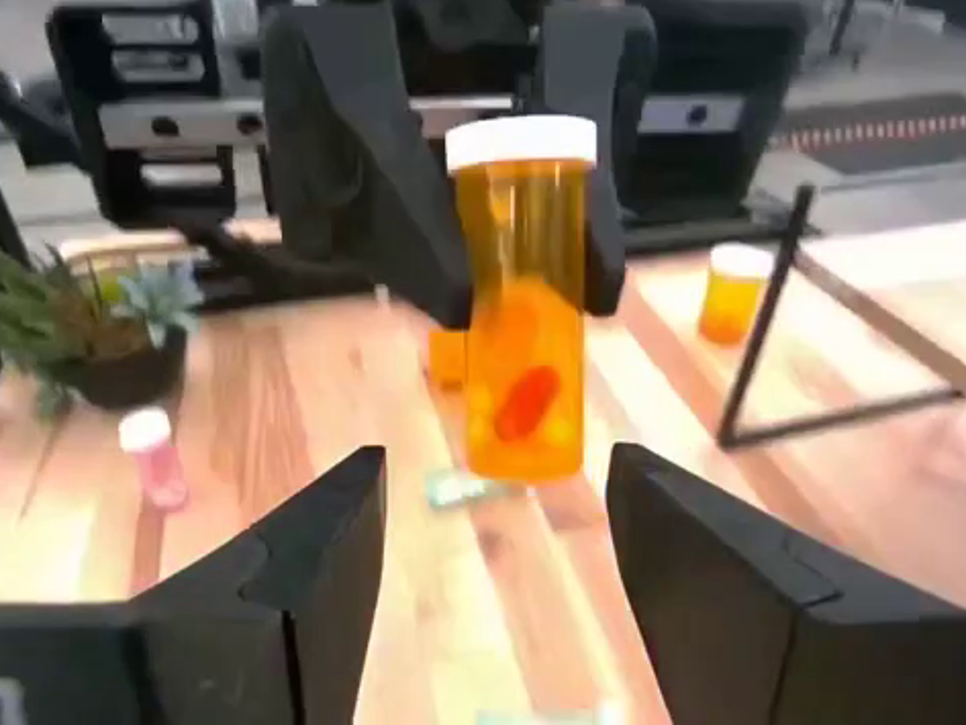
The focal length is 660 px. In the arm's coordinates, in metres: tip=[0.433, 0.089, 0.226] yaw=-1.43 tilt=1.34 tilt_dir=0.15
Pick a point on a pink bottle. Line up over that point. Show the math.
Pink bottle: at (146, 425)
Spot straight below the gripper: (501, 474)
Error right in the image: about -0.184 m
Error up in the image: about 0.208 m
Image right, in the arm's axes = (cos(yaw), sin(yaw)) = (cos(-1.43), sin(-1.43)) = (0.140, -0.990)
Image up, in the arm's axes = (-sin(yaw), cos(yaw)) = (0.990, 0.140)
Move = error right * image right + error up * image up = -0.184 * (0.140, -0.990) + 0.208 * (0.990, 0.140) = (0.180, 0.211) m
Target = tip + move = (0.433, 0.089) + (0.180, 0.211) = (0.613, 0.300) m
Distance to move = sqrt(0.180^2 + 0.211^2) = 0.277 m
Already lined up (within 0.02 m)? 0.277 >= 0.02, so no
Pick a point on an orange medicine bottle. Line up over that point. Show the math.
Orange medicine bottle: at (521, 160)
Spot straight below the gripper: (501, 474)
Error right in the image: about 0.005 m
Error up in the image: about 0.022 m
Image right, in the arm's axes = (cos(yaw), sin(yaw)) = (cos(-1.43), sin(-1.43)) = (0.140, -0.990)
Image up, in the arm's axes = (-sin(yaw), cos(yaw)) = (0.990, 0.140)
Move = error right * image right + error up * image up = 0.005 * (0.140, -0.990) + 0.022 * (0.990, 0.140) = (0.022, -0.002) m
Target = tip + move = (0.433, 0.089) + (0.022, -0.002) = (0.455, 0.087) m
Distance to move = sqrt(0.022^2 + (-0.002)^2) = 0.022 m
Already lined up (within 0.02 m)? 0.022 >= 0.02, so no
